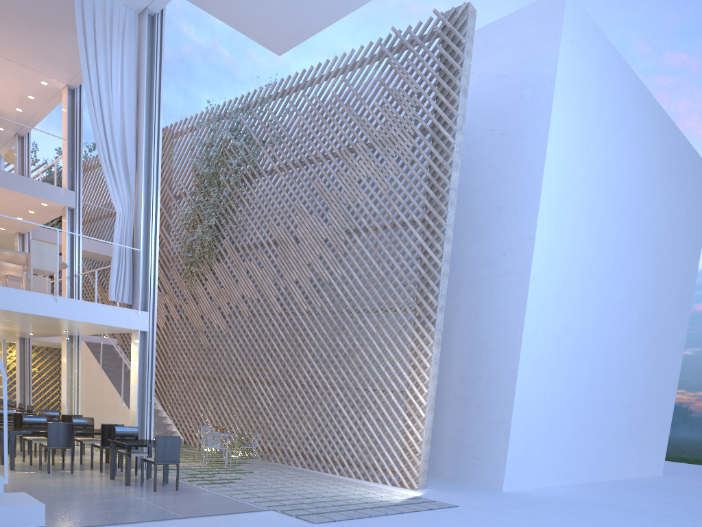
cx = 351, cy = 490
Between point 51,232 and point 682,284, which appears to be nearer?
point 51,232

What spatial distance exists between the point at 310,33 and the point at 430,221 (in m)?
1.97

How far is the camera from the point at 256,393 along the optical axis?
675cm

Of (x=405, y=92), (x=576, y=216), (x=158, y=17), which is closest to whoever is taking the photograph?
(x=158, y=17)

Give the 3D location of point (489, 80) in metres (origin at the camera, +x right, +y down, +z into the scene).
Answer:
(1.39, -4.13, 5.68)

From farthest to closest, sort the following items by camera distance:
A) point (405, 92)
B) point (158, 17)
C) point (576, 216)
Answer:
point (576, 216)
point (405, 92)
point (158, 17)

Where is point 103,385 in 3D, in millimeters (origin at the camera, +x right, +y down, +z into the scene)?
(-3435, -1457, 7819)

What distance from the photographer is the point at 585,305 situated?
636 centimetres

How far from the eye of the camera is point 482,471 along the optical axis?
597cm

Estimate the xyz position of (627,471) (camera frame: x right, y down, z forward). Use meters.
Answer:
(4.00, -0.27, 8.16)

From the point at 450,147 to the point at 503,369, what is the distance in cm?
205

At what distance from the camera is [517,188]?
18.1 feet

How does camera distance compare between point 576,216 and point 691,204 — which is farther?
point 691,204

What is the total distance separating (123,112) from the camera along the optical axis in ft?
15.2

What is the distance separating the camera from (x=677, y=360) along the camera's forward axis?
8.83 meters

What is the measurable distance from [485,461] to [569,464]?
148 centimetres

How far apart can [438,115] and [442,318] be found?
1729 mm

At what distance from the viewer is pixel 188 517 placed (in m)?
3.44

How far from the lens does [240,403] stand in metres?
6.84

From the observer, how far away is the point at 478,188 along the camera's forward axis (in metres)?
5.84

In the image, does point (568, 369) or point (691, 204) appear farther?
point (691, 204)

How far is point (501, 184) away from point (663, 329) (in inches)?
158

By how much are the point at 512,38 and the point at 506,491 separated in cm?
442
